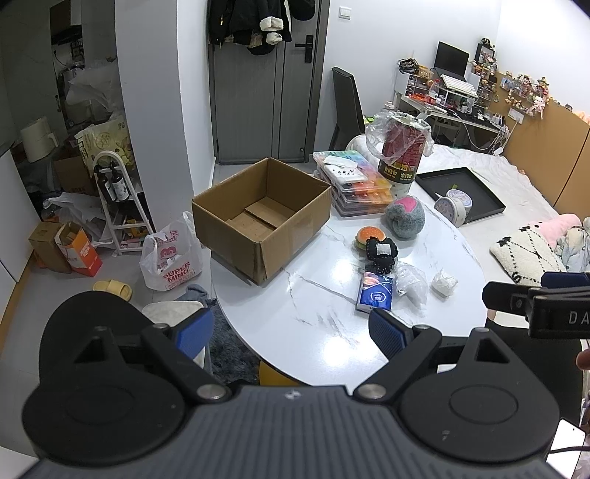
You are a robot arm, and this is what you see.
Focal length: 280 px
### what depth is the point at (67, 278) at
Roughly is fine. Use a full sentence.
The distance from the camera to the point at (67, 278) is 47 inches.

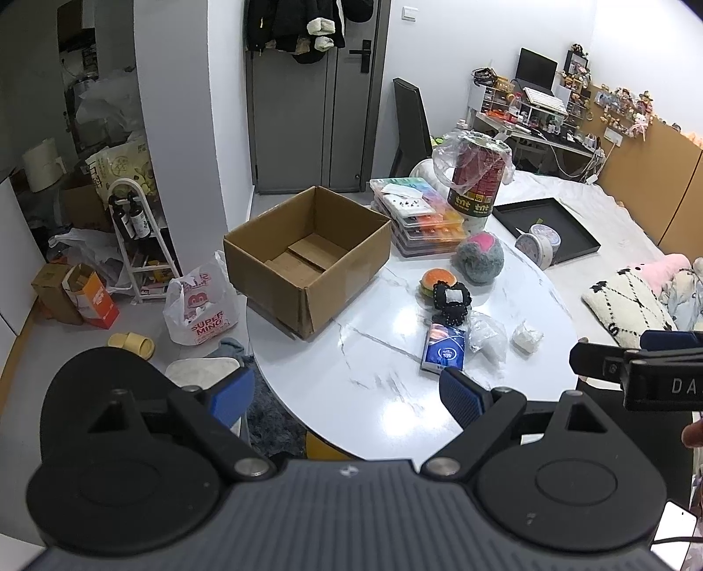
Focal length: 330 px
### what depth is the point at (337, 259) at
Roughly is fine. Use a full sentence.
The distance from the camera to the point at (337, 259) is 21 inches.

